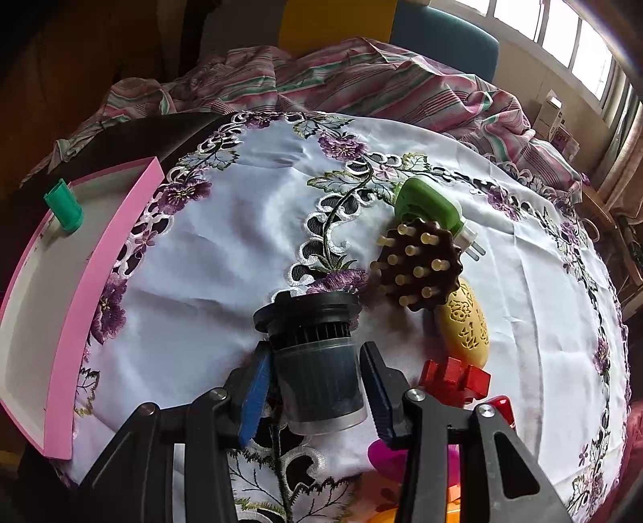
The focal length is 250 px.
**From the camera, how far is the dark ribbed filter cylinder at (318, 358)?**
Approximately 99 millimetres

**Give the depth of the surface at (171, 377) relative to the camera.**
Approximately 131 millimetres

**What is the distance between the embroidered cloth at (225, 250) and the surface at (347, 209), measured point to point?**
Approximately 115 millimetres

**I'd like the distance from the camera to the embroidered cloth at (225, 250).**
Approximately 186 millimetres

**Depth of the surface at (347, 209) from the viewer?**
Approximately 222 millimetres

**which of the surface at (444, 347) and the surface at (306, 447) does the camera see from farther away**
The surface at (444, 347)

**Let me know the depth of the surface at (357, 135).**
Approximately 298 millimetres

**At what distance from the camera does the surface at (148, 256) appear?**
Approximately 174 millimetres

